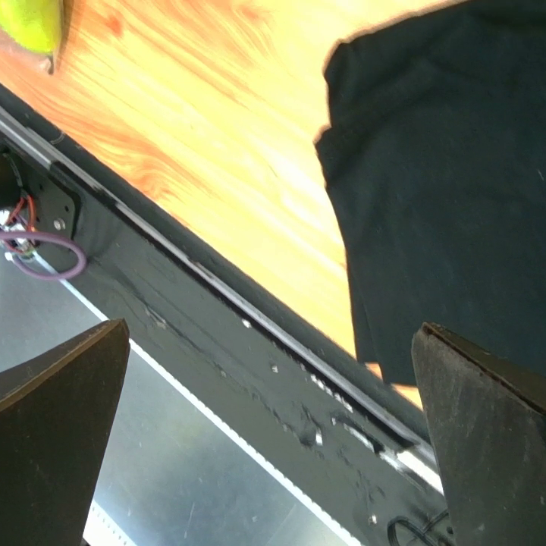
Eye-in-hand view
**Relative to my fingertips, how far to the side is the metal rail at pixel (199, 273)? Answer in millimetres. Use a full sentence.**
In the left-right direction, the metal rail at pixel (199, 273) is displaced from the claw by 60 mm to the left.

**How far in front of the end effector tip, along its axis, is the metal rail at pixel (199, 273)? Answer in millimetres. Use a full sentence.**
The forward distance from the fingertips along the gripper's axis to the metal rail at pixel (199, 273) is 189 mm.

